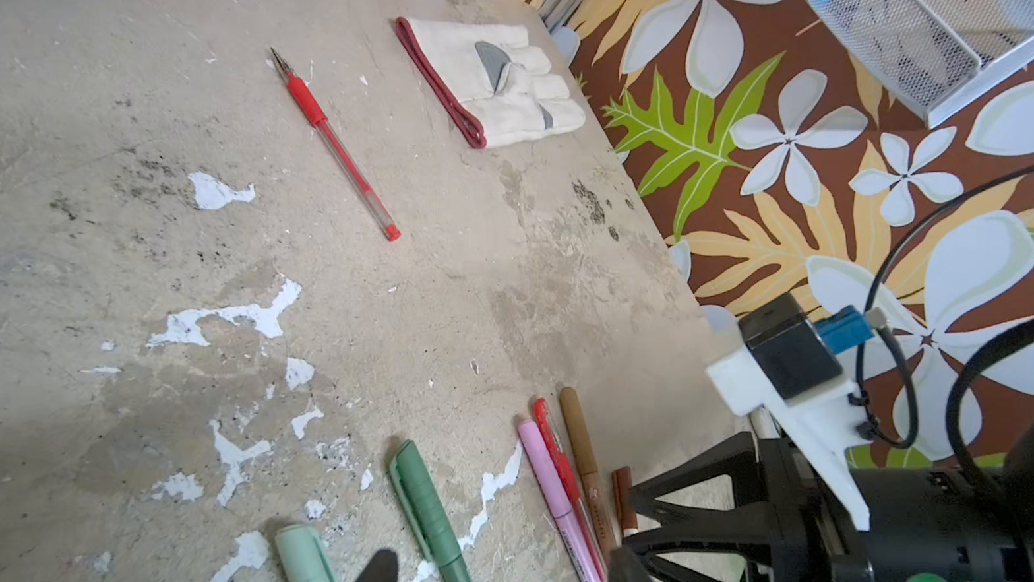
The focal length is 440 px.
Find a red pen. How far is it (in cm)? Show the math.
Pixel: (297, 86)
Opposite edges: (272, 48), (396, 239)
Apparent size = sqrt((396 - 272)^2 + (239 - 48)^2) = 228 px
True size ≈ 14.0 cm
Depth = focal length * true size / apparent size = 440 * 14.0 / 228 = 27.0 cm
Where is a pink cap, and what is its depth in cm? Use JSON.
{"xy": [538, 456], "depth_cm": 28.5}
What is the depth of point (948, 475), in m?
0.20
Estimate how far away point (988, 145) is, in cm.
45.7
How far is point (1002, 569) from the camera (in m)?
0.17
